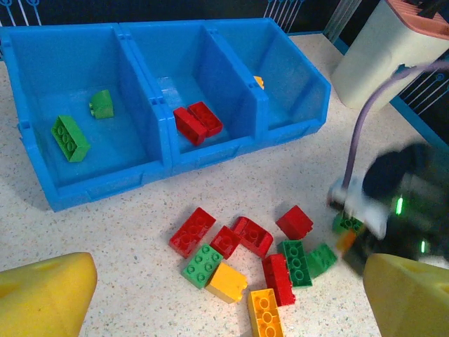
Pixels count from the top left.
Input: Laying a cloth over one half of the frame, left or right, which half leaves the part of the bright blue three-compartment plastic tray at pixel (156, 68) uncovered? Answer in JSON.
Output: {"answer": "right"}
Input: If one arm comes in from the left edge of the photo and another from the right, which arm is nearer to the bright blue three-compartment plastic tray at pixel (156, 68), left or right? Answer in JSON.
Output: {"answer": "left"}
